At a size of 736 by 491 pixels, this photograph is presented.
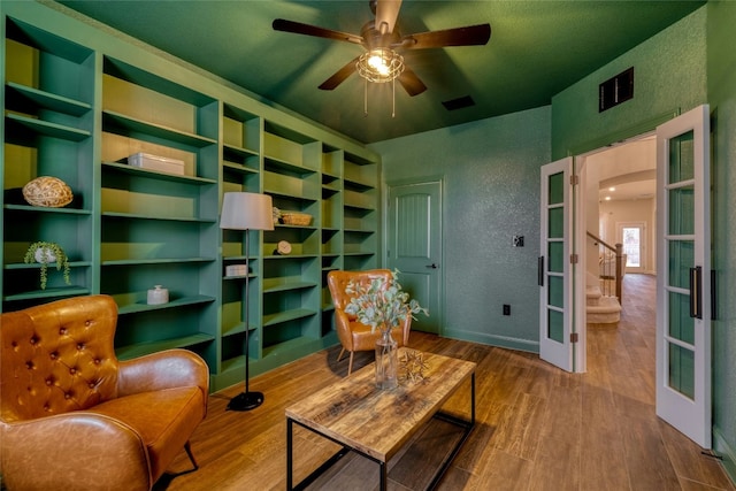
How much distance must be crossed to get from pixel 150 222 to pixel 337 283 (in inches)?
65.7

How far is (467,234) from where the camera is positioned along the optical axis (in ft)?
12.7

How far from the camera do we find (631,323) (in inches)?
182

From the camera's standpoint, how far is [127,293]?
89.5 inches

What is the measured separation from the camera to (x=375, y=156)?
442 centimetres

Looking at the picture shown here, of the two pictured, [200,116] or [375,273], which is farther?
[375,273]

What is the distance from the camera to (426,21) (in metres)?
2.05

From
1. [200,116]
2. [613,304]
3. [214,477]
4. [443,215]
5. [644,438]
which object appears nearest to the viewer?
[214,477]

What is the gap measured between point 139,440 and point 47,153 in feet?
6.44

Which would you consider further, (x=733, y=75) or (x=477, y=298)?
(x=477, y=298)

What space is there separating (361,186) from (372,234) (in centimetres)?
70

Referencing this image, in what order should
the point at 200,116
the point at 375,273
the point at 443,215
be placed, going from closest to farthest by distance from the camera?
the point at 200,116 → the point at 375,273 → the point at 443,215

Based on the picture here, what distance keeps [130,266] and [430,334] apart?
3405mm

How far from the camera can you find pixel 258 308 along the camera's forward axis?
2.80 metres

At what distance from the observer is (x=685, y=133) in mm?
1980

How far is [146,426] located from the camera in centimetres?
129

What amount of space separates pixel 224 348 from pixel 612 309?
5399 millimetres

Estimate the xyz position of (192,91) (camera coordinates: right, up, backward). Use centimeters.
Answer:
(-138, 122, -238)

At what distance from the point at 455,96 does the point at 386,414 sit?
3.02 m

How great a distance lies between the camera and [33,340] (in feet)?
4.62

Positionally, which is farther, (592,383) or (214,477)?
(592,383)

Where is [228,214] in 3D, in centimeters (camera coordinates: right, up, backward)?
(-104, 23, -224)

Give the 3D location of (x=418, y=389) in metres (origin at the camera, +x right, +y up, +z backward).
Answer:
(0.27, -0.76, -1.60)
